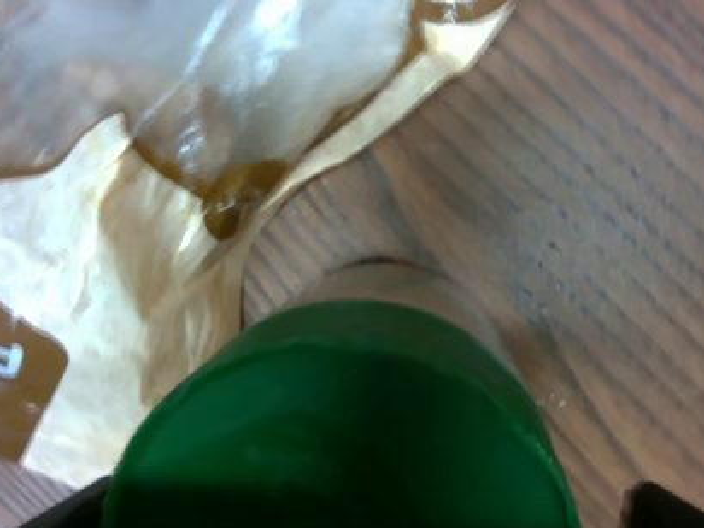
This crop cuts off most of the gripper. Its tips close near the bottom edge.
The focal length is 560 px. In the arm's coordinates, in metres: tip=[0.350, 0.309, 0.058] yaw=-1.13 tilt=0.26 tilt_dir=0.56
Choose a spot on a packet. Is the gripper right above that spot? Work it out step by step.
Packet: pixel (81, 156)
Spot straight below the gripper: (392, 508)
Offset right in the image ≈ -0.066 m
Offset up in the image ≈ 0.062 m
Image right, in the arm's axes = (cos(yaw), sin(yaw)) = (cos(-1.13), sin(-1.13)) = (0.427, -0.904)
Image up, in the arm's axes = (-sin(yaw), cos(yaw)) = (0.904, 0.427)
Move = offset right × image right + offset up × image up = -0.066 × (0.427, -0.904) + 0.062 × (0.904, 0.427) = (0.028, 0.086) m
Goal = tip + move = (0.350, 0.309) + (0.028, 0.086) = (0.378, 0.395) m
Distance to move = √(0.028² + 0.086²) = 0.090 m
Lined up (within 0.02 m)? 0.090 ≥ 0.02, so no
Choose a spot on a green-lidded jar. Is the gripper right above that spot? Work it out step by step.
Green-lidded jar: pixel (339, 479)
Spot straight below the gripper: (392, 508)
Offset right in the image ≈ -0.006 m
Offset up in the image ≈ 0.017 m
Image right, in the arm's axes = (cos(yaw), sin(yaw)) = (cos(-1.13), sin(-1.13)) = (0.427, -0.904)
Image up, in the arm's axes = (-sin(yaw), cos(yaw)) = (0.904, 0.427)
Move = offset right × image right + offset up × image up = -0.006 × (0.427, -0.904) + 0.017 × (0.904, 0.427) = (0.013, 0.013) m
Goal = tip + move = (0.350, 0.309) + (0.013, 0.013) = (0.363, 0.322) m
Distance to move = √(0.013² + 0.013²) = 0.018 m
Lined up (within 0.02 m)? 0.018 < 0.02, so yes
